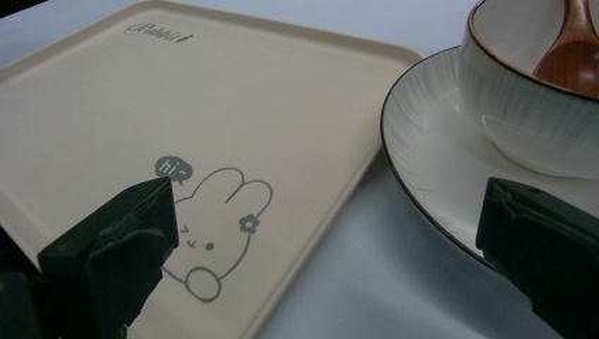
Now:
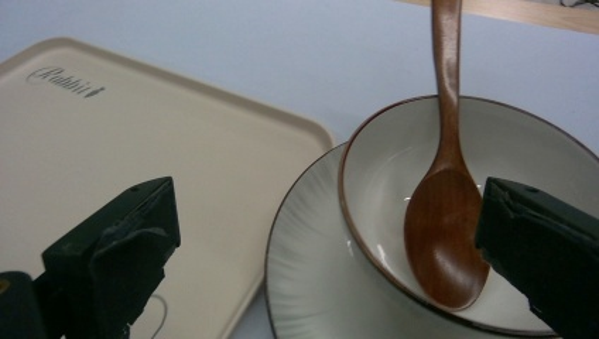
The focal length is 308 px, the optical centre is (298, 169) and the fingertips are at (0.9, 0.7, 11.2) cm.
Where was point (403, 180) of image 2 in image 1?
[524, 59]
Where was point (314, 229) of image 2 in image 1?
[417, 126]
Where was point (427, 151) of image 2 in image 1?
[548, 28]
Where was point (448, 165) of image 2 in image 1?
[577, 37]
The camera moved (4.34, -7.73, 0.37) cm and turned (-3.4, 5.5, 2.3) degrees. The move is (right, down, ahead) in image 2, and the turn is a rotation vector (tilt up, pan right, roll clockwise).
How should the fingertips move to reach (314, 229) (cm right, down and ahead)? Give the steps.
Same point in image 1: (417, 126)
Lens distortion: small
With the camera's turn undone = (417, 126) rotated by (3.4, -5.5, -2.3) degrees = (383, 105)
Parallax in y = 105 − 229 = -124 px
Pixels from centre = 105 − 169 = -64 px
Depth = (focal length × move down − pixels from centre × move ahead) ÷ parallax = (308 × (-7.73) − (-64) × 0.37) ÷ (-124) = (-2380.84 − (-23.68)) ÷ (-124) = -2357.16 ÷ (-124) = 19.0 cm
Right of the camera = (x − centre x) × depth ÷ focal length = (314 − 298) × 19.0 ÷ 308 = 1.0 cm
Down from the camera = (y − centre y) × depth ÷ focal length = (229 − 169) × 19.0 ÷ 308 = 3.7 cm
From the fingertips = (right, down, depth) − fingertips = (1.0, 3.7, 19.0) − (0.9, 0.7, 11.2) = (0.1, 3.0, 7.8) cm
If I closed now, would that point be between the fingertips? no
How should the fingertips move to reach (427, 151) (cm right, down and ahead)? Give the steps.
Same point in image 1: (548, 28)
Lens distortion: small
With the camera's turn undone = (548, 28) rotated by (3.4, -5.5, -2.3) degrees = (503, 7)
Parallax in y = 7 − 151 = -144 px
Pixels from centre = 7 − 169 = -162 px
Depth = (focal length × move down − pixels from centre × move ahead) ÷ parallax = (308 × (-7.73) − (-162) × 0.37) ÷ (-144) = (-2380.84 − (-59.94)) ÷ (-144) = -2320.9 ÷ (-144) = 16.1 cm
Right of the camera = (x − centre x) × depth ÷ focal length = (427 − 298) × 16.1 ÷ 308 = 6.7 cm
Down from the camera = (y − centre y) × depth ÷ focal length = (151 − 169) × 16.1 ÷ 308 = -0.9 cm
From the fingertips = (right, down, depth) − fingertips = (6.7, -0.9, 16.1) − (0.9, 0.7, 11.2) = (5.8, -1.6, 4.9) cm
If I closed now, would that point be between the fingertips? no
